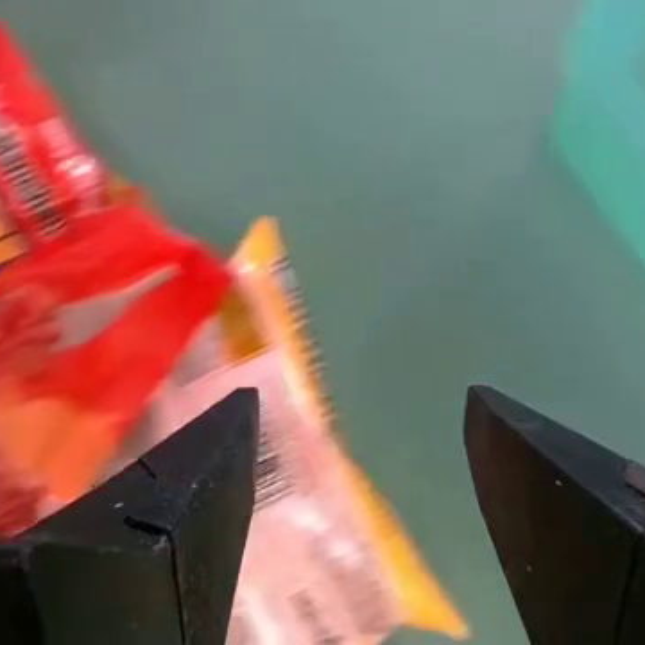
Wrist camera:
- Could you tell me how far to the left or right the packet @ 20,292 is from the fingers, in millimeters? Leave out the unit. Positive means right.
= -91
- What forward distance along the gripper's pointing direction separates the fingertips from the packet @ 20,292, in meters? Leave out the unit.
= 0.053
